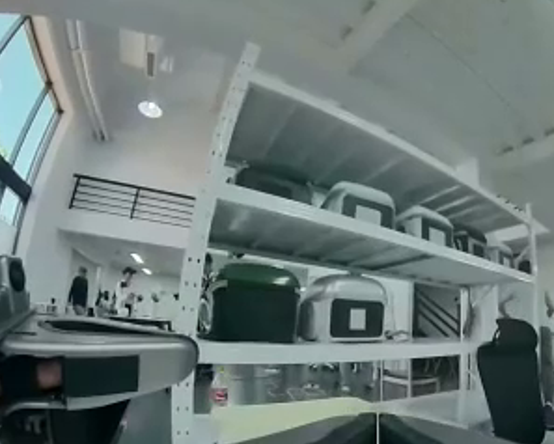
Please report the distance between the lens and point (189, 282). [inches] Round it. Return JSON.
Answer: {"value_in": 28}
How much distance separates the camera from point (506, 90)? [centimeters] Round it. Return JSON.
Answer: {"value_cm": 162}
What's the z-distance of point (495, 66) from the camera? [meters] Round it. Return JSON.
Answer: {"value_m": 1.49}
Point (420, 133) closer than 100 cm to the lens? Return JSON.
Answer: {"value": false}
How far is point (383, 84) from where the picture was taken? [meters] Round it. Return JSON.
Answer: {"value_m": 1.99}
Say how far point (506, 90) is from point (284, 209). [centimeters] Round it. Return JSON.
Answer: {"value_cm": 207}
